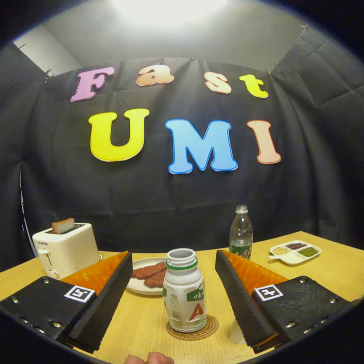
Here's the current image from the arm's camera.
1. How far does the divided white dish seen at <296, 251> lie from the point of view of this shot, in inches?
15.7 inches.
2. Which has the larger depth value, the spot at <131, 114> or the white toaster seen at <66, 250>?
The spot at <131, 114>.
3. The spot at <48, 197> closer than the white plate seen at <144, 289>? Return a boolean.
False
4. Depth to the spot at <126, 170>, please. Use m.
0.713 metres.
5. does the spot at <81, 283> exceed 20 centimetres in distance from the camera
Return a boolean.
False
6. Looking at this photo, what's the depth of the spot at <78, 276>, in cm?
7.5 centimetres.
